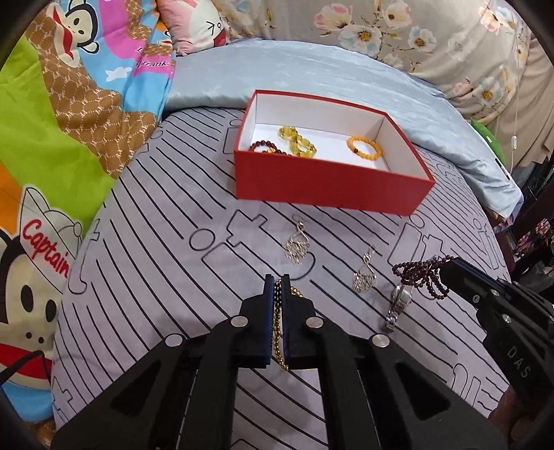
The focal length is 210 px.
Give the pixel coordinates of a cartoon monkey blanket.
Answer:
(52, 138)

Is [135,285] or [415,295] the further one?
[415,295]

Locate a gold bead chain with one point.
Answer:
(276, 342)

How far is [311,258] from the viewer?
202 millimetres

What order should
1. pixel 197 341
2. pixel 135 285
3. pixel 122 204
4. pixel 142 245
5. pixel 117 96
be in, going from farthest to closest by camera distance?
1. pixel 117 96
2. pixel 122 204
3. pixel 142 245
4. pixel 135 285
5. pixel 197 341

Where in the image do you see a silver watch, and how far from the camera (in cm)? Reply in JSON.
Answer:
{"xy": [398, 305], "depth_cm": 17.5}

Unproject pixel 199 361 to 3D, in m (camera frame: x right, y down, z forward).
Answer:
(-0.029, 0.051, 0.064)

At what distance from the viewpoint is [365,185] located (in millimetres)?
207

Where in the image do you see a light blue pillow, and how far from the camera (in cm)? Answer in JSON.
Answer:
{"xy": [346, 76], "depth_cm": 52.2}

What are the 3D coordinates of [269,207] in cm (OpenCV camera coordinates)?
(-0.8, -1.9, 23.2)

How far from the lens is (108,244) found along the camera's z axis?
179mm

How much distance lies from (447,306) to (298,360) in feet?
0.750

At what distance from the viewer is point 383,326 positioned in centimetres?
16.7

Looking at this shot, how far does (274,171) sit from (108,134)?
32.9 cm

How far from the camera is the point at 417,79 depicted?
30.59 inches

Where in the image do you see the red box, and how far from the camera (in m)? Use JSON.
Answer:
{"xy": [329, 187], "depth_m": 0.214}

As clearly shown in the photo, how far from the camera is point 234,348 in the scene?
0.067 meters

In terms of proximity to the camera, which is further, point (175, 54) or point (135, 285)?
point (175, 54)

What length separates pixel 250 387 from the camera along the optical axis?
13.1 centimetres

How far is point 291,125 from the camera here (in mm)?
338

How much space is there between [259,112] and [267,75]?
0.619 feet

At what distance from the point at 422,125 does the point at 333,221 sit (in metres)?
0.417

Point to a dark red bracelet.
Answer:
[264, 147]
